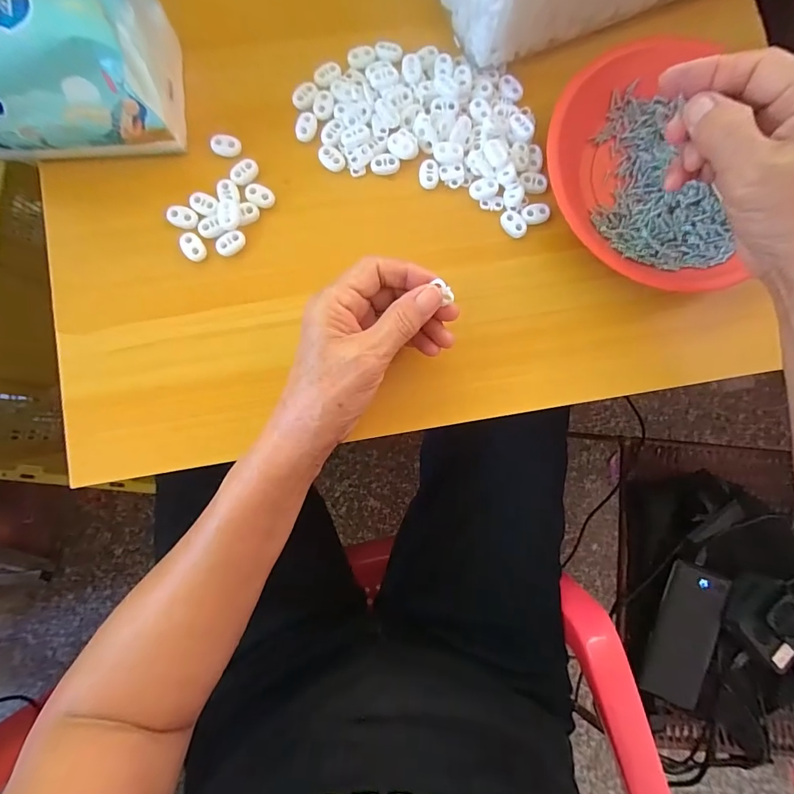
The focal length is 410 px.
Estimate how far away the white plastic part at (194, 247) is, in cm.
30.5
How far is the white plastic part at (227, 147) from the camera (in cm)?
31.2
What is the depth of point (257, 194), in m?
0.31
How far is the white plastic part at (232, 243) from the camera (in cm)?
30.6
